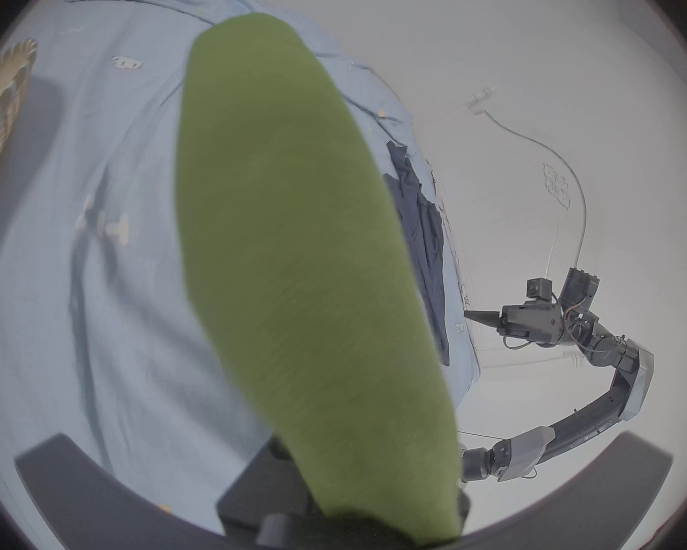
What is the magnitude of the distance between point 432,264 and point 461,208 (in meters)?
0.531

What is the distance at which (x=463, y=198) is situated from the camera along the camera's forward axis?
87.0 centimetres

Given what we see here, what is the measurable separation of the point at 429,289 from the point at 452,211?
0.646 metres

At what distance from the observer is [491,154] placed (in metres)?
0.767

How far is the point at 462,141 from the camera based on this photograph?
34.39 inches

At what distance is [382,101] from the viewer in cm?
57.4

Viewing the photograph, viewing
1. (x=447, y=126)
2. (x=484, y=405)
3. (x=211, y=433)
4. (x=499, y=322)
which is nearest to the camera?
(x=211, y=433)

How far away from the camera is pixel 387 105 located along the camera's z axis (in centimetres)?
59.4

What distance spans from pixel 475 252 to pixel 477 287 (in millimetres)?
153

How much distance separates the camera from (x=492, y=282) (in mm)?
746

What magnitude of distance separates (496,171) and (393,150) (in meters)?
0.574

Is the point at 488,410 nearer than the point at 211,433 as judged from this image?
No

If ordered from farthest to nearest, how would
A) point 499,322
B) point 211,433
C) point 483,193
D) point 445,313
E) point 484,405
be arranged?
point 483,193, point 484,405, point 445,313, point 499,322, point 211,433

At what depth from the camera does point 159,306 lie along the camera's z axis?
123 mm

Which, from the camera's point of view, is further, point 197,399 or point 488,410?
point 488,410

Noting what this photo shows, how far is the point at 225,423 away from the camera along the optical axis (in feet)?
0.431

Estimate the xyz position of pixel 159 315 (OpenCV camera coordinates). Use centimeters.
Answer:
(-14.2, 3.1, 12.1)

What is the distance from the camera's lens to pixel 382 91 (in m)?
0.578

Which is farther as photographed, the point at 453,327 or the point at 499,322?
the point at 453,327

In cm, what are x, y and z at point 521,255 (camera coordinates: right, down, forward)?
(72.8, -8.3, 66.8)

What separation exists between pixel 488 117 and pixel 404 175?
2.675ft

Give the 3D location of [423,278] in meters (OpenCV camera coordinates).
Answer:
(0.193, 0.008, 0.471)

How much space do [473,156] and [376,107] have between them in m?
0.608
